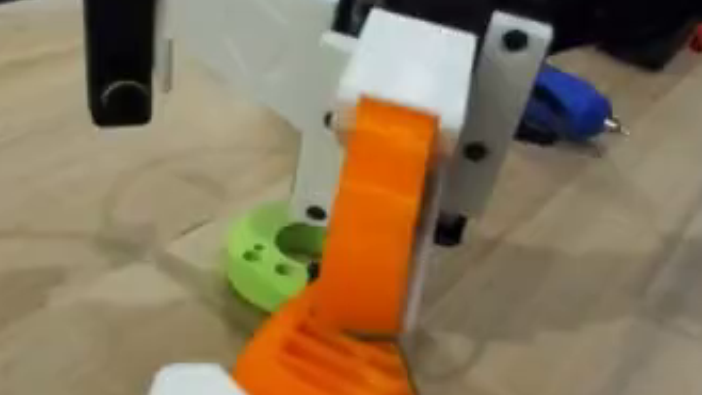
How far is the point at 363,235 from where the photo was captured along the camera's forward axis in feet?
0.529

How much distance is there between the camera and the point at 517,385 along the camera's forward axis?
0.388 metres

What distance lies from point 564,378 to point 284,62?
0.226 meters

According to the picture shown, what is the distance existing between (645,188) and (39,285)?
43.0 centimetres

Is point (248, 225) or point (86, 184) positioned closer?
point (248, 225)

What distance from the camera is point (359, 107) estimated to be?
182 mm

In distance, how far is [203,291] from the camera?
0.410 meters

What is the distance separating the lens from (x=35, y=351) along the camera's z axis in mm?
357

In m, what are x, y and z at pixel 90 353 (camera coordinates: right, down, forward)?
(-0.120, 0.072, 0.361)

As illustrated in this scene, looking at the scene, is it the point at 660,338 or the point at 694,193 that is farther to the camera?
the point at 694,193

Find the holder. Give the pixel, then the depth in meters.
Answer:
(257, 261), 0.410 meters

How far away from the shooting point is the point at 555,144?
2.048ft

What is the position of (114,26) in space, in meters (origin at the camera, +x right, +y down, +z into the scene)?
(-0.095, -0.068, 0.326)

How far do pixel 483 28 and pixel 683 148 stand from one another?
1.619 feet

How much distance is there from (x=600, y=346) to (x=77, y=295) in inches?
11.03

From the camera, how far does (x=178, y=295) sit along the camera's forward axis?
1.325ft

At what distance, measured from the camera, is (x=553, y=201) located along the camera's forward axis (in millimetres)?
547

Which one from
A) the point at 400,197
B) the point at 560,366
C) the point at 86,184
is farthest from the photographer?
the point at 86,184
